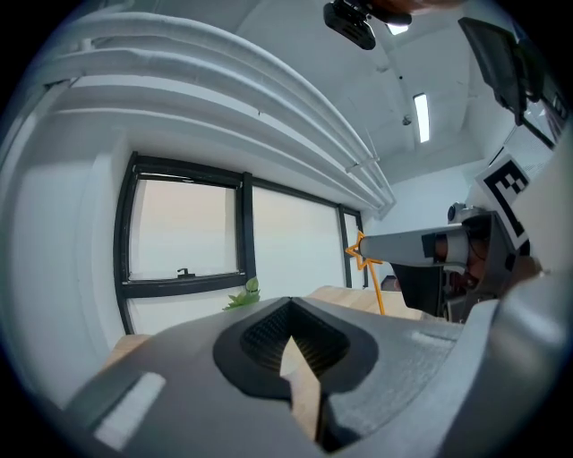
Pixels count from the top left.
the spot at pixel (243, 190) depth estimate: 104cm
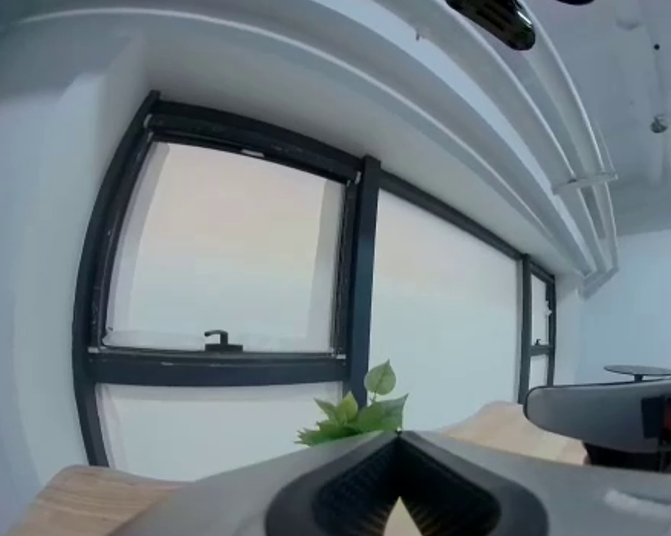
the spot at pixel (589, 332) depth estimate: 175cm
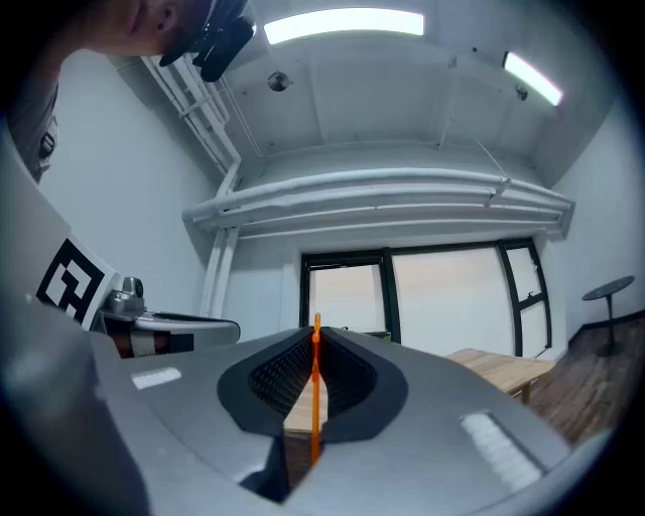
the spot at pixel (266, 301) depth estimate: 128cm
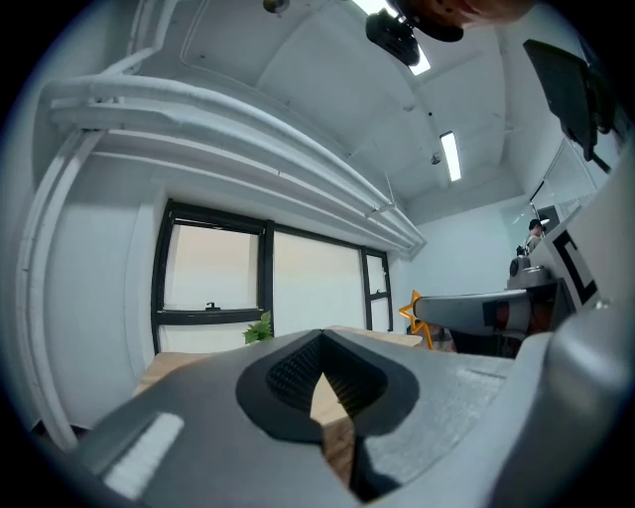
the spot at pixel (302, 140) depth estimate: 78cm
